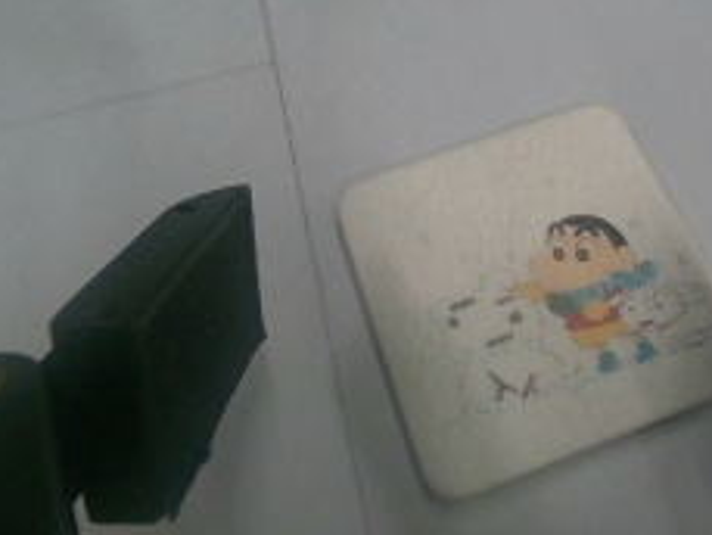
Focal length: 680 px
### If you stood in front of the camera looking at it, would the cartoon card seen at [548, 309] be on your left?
Yes.

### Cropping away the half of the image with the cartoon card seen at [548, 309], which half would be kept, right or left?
Left.

